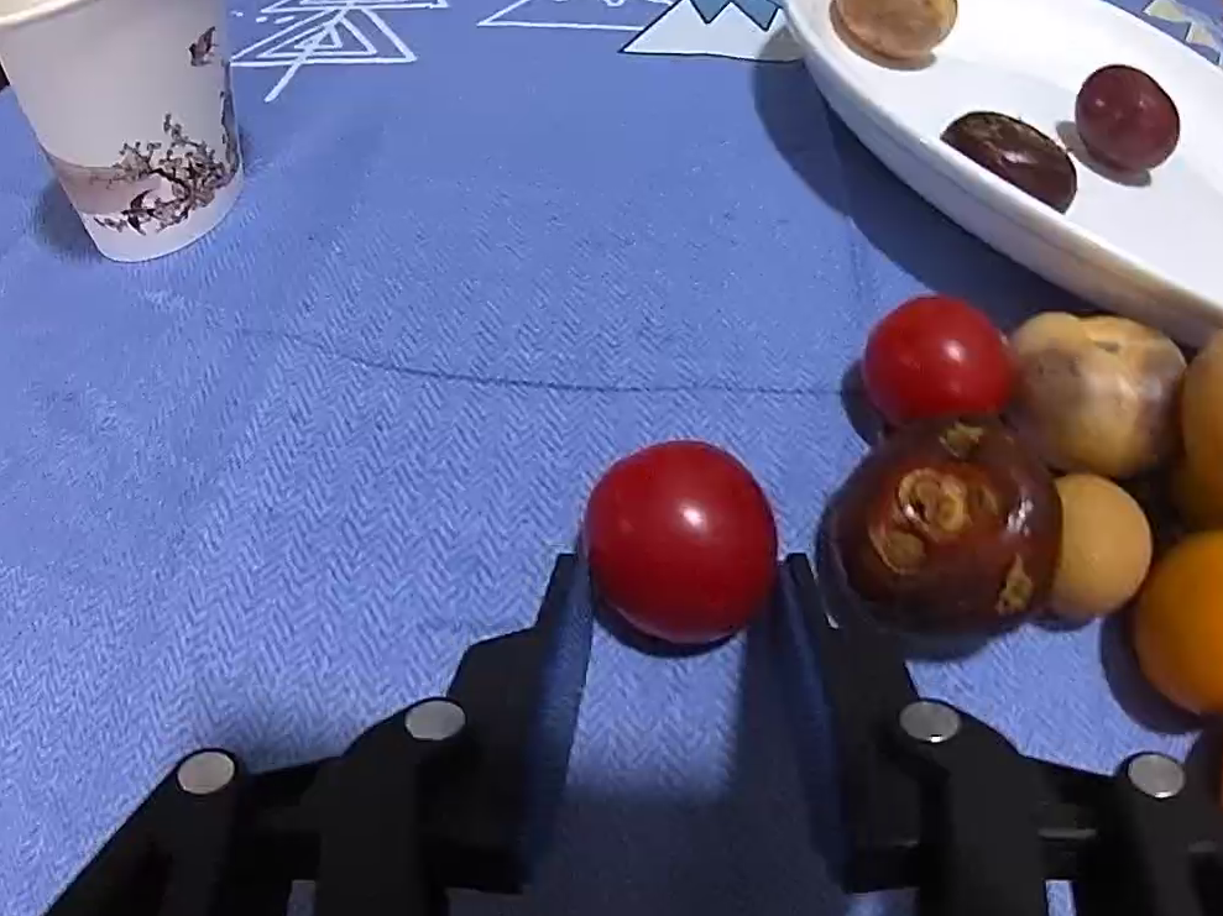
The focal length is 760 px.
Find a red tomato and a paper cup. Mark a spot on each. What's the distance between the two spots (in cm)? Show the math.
Red tomato: pixel (679, 523), depth ≈ 11.3 cm
Paper cup: pixel (103, 31), depth ≈ 11.8 cm
Difference in the image plane ≈ 16.2 cm
Depth difference = 11.8 - 11.3 = 0.5 cm
Total distance = √(difference in the image plane² + depth difference²) = √(16.2² + 0.5²) = 16.2 cm
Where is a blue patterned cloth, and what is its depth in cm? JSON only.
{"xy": [68, 523], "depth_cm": 11.9}
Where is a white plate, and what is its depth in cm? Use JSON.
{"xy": [1036, 64], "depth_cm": 28.9}
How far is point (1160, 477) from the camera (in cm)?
13.6
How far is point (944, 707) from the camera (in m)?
0.080
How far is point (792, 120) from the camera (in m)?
0.238
